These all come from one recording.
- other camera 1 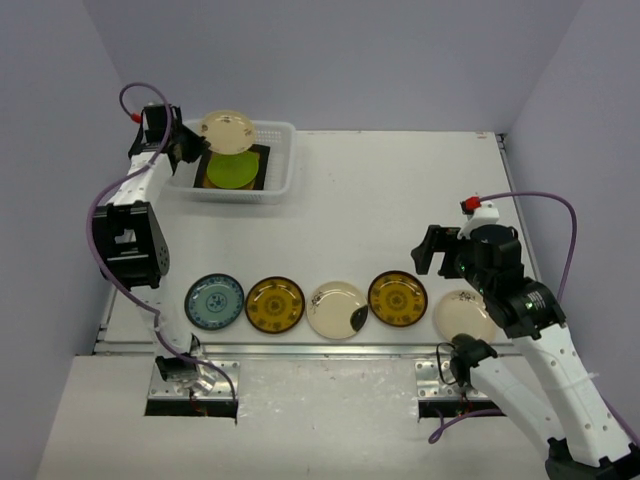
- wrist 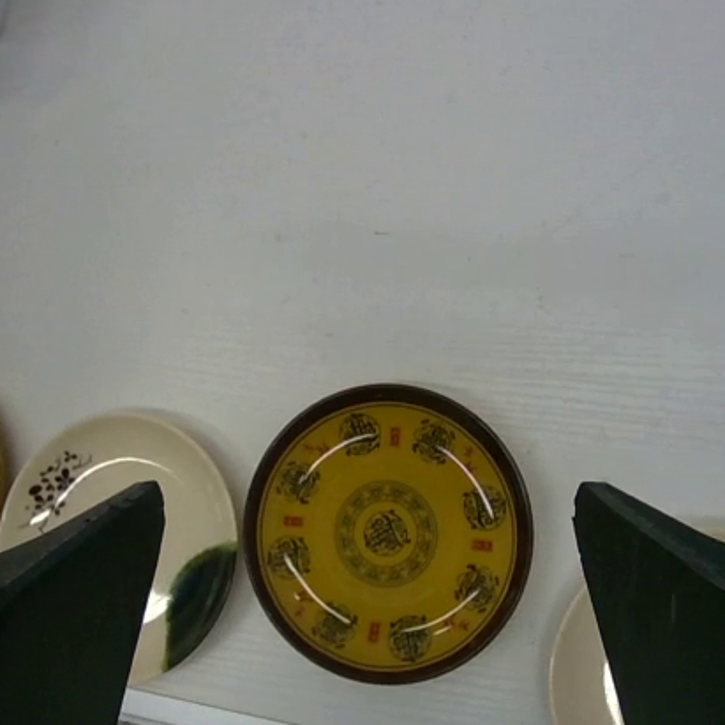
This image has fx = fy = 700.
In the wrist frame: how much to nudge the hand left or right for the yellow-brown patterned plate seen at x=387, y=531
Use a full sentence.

Relative to the jaws, the side-to-side position of the yellow-brown patterned plate seen at x=387, y=531 is 1.0 centimetres to the right.

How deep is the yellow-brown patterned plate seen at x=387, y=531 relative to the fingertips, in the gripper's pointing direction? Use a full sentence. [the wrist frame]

In the gripper's forward direction, the gap from the tips to the yellow-brown patterned plate seen at x=387, y=531 measures 10.9 centimetres.

